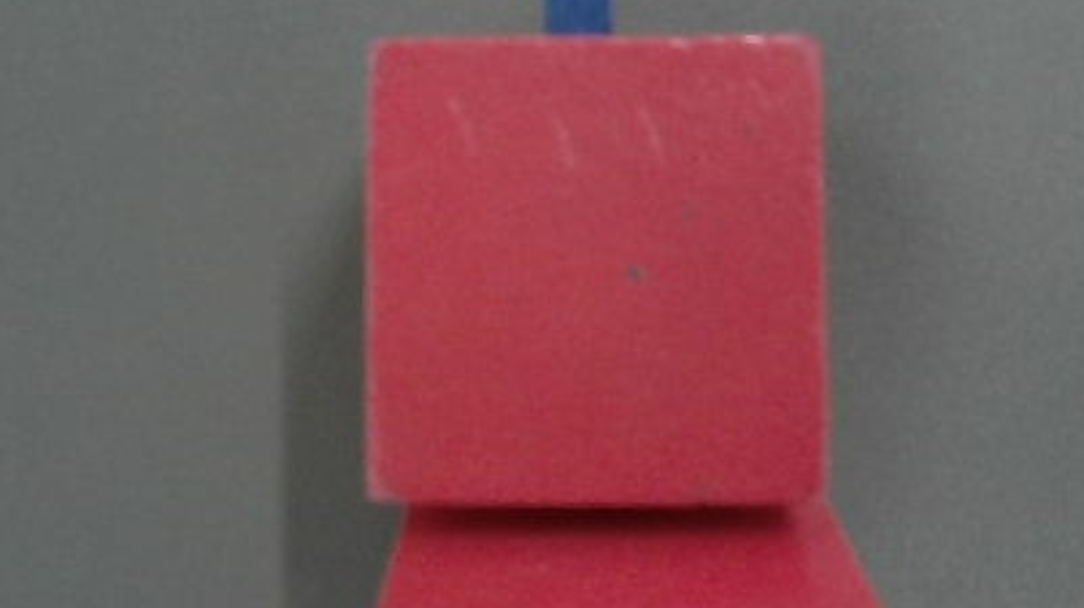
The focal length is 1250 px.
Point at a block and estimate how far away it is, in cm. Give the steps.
Position in the image: (596, 220)
Edges: (592, 38), (597, 502)
Apparent size = √((597 − 592)² + (502 − 38)²) = 464 px
Physical size ≈ 5.0 cm
Depth = focal length × physical size / apparent size = 1250 × 5.0 / 464 = 13.5 cm
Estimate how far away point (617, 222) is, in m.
0.135
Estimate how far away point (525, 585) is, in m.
0.129
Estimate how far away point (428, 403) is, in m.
0.135
